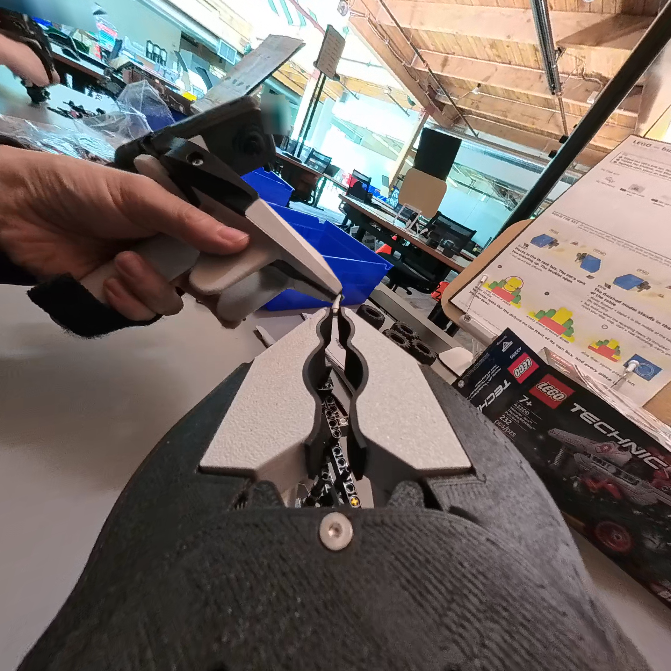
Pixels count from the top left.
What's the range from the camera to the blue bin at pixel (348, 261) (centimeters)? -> around 45.4 cm
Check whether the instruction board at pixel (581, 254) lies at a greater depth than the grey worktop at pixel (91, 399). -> yep
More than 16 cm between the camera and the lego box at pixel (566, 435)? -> yep
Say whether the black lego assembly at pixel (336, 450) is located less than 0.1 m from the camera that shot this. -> nope
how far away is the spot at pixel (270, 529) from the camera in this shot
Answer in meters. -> around 0.050 m
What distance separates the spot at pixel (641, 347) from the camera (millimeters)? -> around 385 mm
